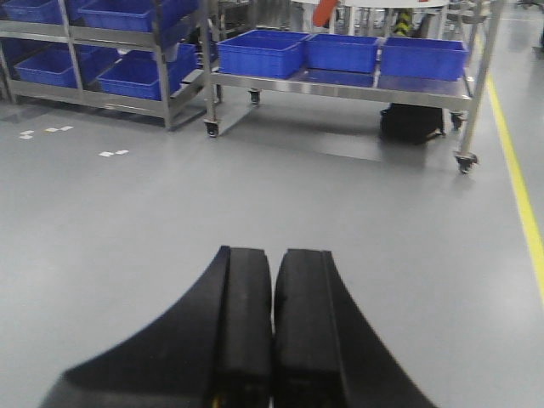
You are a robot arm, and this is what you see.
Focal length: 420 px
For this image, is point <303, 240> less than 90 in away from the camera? Yes
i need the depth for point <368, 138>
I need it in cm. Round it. 250
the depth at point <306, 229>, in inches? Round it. 66
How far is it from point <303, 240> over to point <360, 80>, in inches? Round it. 44
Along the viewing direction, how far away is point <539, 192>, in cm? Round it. 196
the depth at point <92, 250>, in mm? 1581
